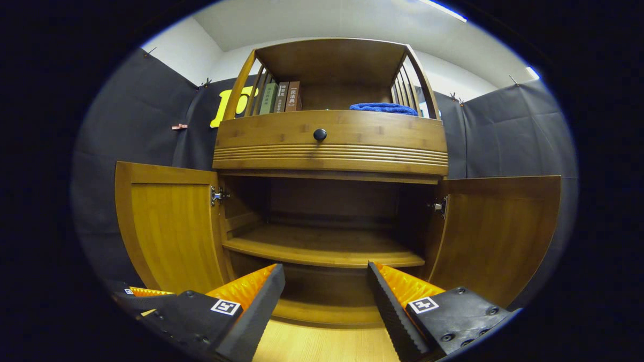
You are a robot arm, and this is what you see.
Q: Is the blue cloth @ (384, 108) at less than 0.24 m from the camera?
A: no
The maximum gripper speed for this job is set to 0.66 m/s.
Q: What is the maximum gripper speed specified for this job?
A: The maximum gripper speed is 0.66 m/s.
Q: does point (317, 60) sit closer to the lens than the shoe cabinet @ (330, 152) does
A: no
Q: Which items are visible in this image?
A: Cabinet, books, blue fabric-like item, yellow object, gripper jaws, dark wall coverings.
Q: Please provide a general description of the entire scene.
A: A wooden cabinet stands with both of its lower doors open, revealing an empty shelf inside. Above the doors are a closed drawer and an open compartment holding several books and a folded blue item. Two gripper jaws extend from the bottom of the view, and dark material covers much of the surrounding walls.
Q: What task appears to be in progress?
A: Possibly opening or closing the cabinet doors.
